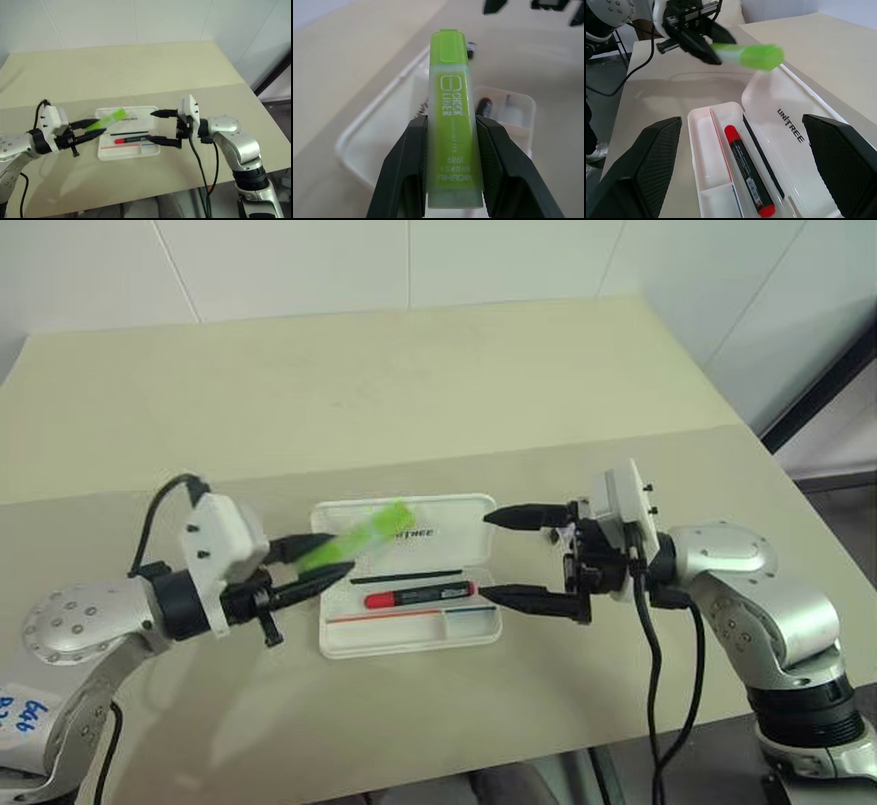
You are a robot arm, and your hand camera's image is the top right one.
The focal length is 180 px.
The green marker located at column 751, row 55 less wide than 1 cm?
Nope.
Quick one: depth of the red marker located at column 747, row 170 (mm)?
201 mm.
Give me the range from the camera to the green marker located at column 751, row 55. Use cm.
16.6 cm.
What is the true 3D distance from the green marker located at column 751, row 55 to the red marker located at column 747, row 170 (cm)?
12.4 cm.
